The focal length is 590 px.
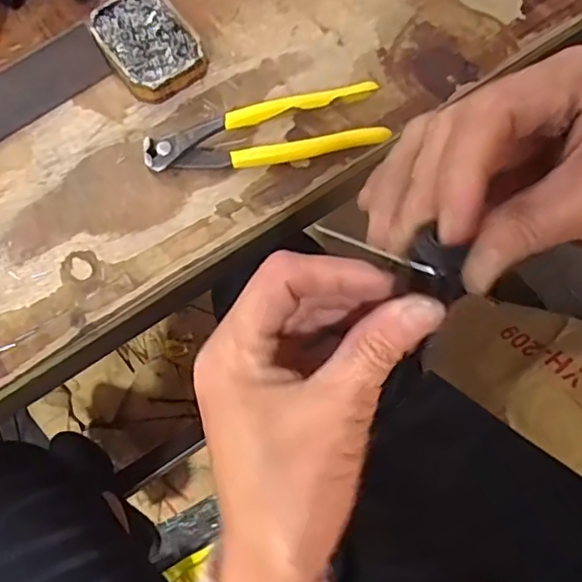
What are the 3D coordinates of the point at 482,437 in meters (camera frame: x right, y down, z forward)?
(0.137, 0.105, 0.426)

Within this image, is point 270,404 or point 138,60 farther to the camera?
point 138,60

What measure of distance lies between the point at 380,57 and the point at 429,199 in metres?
0.28

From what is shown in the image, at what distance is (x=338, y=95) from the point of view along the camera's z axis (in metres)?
0.42

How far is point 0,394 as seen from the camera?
37.0 cm

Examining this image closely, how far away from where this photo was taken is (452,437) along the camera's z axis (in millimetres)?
416

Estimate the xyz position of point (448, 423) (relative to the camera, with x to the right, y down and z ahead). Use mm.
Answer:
(111, 93, 420)

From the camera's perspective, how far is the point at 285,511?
0.678 feet

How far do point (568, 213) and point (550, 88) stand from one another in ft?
0.14

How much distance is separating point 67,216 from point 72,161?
43 millimetres

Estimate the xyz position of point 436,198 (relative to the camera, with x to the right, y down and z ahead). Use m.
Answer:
(0.049, -0.031, 0.202)

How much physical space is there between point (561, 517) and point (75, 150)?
0.43m

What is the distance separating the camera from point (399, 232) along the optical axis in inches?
8.15

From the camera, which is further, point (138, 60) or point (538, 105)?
point (138, 60)

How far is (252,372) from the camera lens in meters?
0.22

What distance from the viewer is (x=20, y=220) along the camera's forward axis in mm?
406

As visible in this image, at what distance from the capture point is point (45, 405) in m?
1.05

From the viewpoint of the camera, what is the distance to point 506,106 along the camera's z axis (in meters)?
0.20

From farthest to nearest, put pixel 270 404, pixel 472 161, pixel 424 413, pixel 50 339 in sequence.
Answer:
pixel 424 413 > pixel 50 339 > pixel 270 404 > pixel 472 161

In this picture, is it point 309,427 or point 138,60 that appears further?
point 138,60

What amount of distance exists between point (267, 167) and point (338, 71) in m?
0.09

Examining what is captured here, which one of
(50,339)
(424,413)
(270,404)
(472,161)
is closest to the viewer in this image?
(472,161)

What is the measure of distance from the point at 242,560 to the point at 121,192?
281 mm
